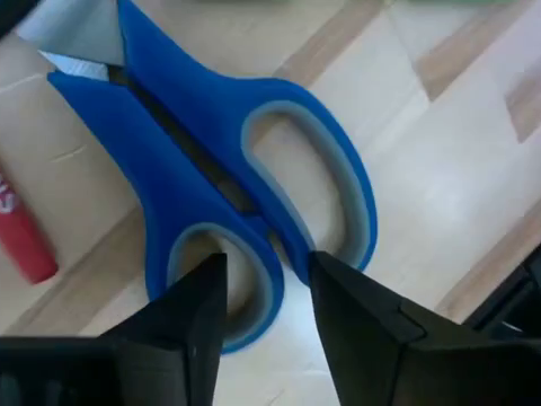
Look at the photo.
How far does the scissors seen at (179, 186) sit from the spot at (486, 276) in inches? Use a full sentence.
The estimated distance from the scissors seen at (179, 186) to the spot at (486, 276) is 5.6 in.
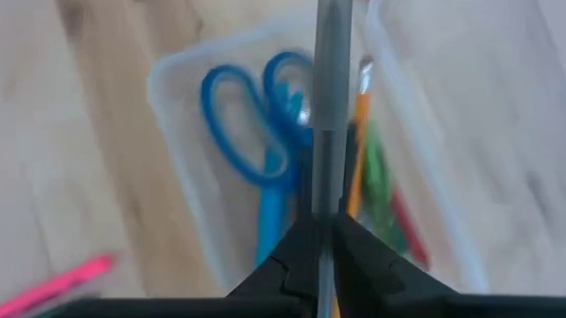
How far does the thin grey pen seen at (332, 81) sit from the spot at (133, 198) in inches? Use a full sentence.
The estimated distance from the thin grey pen seen at (332, 81) to the spot at (133, 198) is 6.0 in.
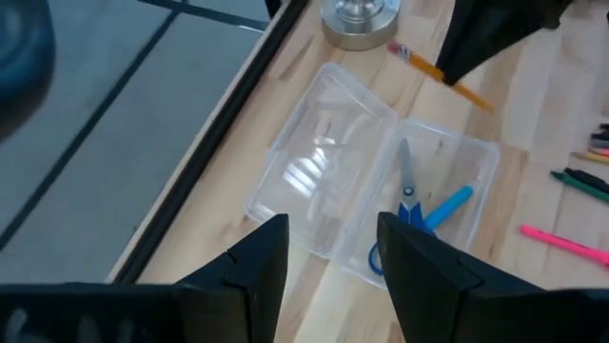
How far does the spot at (61, 273) sit from the blue pen seen at (447, 206) in inches? Use a full sentence.
The estimated distance from the spot at (61, 273) to the blue pen seen at (447, 206) is 65.0 in.
